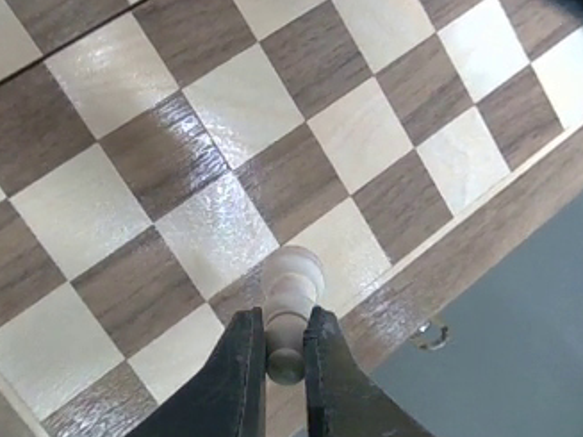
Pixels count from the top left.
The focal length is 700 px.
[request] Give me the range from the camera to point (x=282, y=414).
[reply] Around 10.7 cm
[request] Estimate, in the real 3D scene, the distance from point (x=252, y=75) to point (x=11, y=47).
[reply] Around 7.3 cm
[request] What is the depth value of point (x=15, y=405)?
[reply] Around 20.1 cm
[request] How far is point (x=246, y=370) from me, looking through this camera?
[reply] Around 10.5 cm
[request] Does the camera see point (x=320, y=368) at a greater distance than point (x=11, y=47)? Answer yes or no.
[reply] No
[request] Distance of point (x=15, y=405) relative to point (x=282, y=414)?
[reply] Around 12.5 cm
